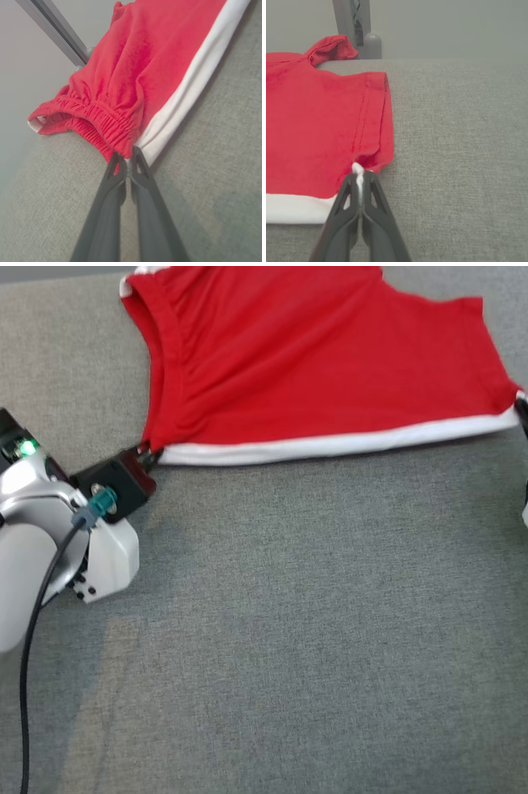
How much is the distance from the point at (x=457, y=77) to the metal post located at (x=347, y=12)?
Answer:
33.9 centimeters
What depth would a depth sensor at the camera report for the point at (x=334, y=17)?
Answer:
46.2 centimeters
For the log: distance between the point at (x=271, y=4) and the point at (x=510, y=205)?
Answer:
51.6 centimeters
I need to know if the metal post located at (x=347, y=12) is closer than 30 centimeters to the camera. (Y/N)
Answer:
N
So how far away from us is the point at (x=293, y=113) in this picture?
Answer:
17.3 centimeters
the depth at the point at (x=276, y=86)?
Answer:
19.1 centimeters
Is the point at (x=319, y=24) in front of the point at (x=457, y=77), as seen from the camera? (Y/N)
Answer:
N
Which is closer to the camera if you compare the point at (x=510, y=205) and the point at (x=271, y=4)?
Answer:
the point at (x=510, y=205)
